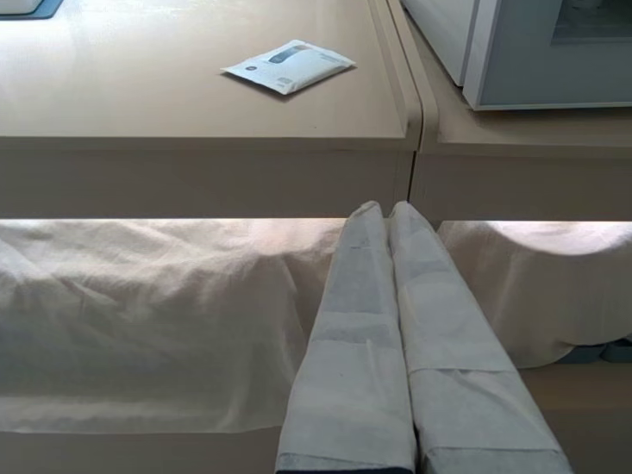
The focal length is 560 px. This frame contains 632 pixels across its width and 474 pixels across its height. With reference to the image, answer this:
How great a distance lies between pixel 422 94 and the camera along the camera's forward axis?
21.84 inches

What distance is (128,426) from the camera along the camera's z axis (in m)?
0.861

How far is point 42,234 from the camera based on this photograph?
0.878m

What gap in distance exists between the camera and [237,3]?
822 millimetres

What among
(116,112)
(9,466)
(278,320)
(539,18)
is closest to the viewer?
(539,18)

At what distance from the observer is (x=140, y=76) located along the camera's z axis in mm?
633

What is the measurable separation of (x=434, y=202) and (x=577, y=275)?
356 millimetres

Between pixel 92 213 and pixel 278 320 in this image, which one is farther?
pixel 278 320

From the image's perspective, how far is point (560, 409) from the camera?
88.9cm

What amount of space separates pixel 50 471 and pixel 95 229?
0.435 meters

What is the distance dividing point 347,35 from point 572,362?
65.1 centimetres

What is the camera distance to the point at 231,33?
73.2 centimetres

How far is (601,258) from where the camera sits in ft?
2.663

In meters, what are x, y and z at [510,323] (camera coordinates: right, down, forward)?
(0.305, 0.136, 0.865)

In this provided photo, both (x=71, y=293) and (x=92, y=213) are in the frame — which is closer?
(x=92, y=213)

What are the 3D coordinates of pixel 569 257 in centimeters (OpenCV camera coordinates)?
(37.0, 3.0, 80.6)

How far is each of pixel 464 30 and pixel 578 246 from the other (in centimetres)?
40.6

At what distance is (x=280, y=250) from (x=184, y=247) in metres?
0.154

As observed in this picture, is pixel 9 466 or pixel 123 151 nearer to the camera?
pixel 123 151

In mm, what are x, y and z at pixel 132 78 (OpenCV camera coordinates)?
(-200, -172, 624)

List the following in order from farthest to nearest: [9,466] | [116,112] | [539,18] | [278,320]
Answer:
[9,466] → [278,320] → [116,112] → [539,18]

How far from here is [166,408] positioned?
86.9cm

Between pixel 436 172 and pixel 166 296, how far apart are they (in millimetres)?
458
